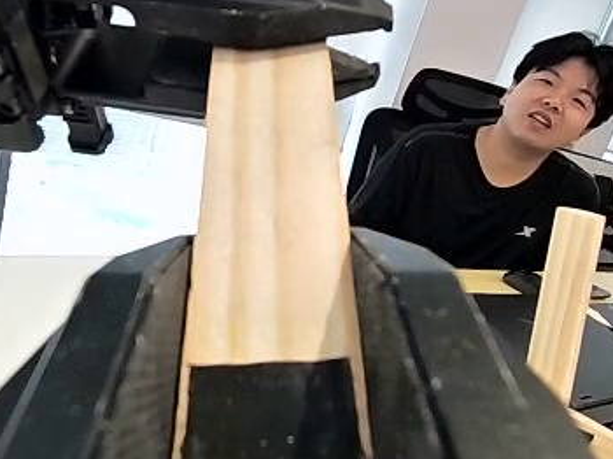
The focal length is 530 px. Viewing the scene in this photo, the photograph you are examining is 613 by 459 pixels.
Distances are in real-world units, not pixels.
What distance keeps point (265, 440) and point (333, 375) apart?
0.59 inches

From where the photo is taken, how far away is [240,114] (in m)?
0.114

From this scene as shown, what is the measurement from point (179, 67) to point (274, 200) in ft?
0.182

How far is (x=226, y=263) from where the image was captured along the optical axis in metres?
0.099

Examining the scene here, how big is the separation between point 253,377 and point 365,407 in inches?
0.73

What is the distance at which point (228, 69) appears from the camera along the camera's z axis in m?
0.117

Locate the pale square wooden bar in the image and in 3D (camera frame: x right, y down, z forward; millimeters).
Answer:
[268, 128], at (-8, -22, 113)

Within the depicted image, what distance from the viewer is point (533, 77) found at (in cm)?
105.5

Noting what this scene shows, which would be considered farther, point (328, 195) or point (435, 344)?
point (328, 195)

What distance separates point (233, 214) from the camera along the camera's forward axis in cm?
10.5

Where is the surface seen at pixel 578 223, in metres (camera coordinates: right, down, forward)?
(0.130, -0.003, 0.266)

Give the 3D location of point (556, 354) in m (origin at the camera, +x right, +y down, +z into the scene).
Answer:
(0.119, 0.060, 0.267)

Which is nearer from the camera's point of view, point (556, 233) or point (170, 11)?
point (170, 11)

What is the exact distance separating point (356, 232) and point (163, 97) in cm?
6.9

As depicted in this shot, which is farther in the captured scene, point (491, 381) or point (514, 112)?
point (514, 112)

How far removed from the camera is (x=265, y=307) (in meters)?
0.095

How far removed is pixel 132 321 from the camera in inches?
2.56

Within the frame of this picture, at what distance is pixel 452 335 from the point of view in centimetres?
6.5
